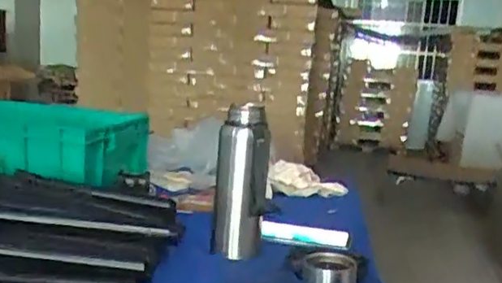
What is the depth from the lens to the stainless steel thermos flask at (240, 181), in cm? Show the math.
Edge pixels: (249, 102), (237, 259)
Physical size across the line of sight ≈ 23.3 cm
Apparent size = √((249 − 237)² + (259 − 102)²) = 157 px
Focal length ≈ 570 px
Distance from the camera = focal length × physical size ÷ apparent size = 570 × 23.3 ÷ 157 = 84.6 cm
